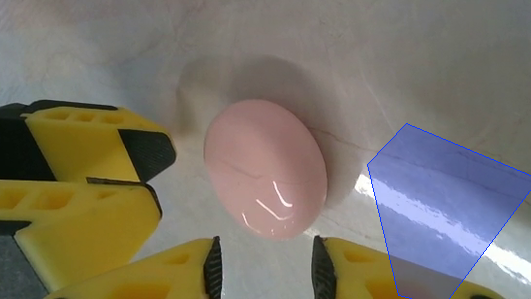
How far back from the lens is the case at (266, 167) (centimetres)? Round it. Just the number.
12
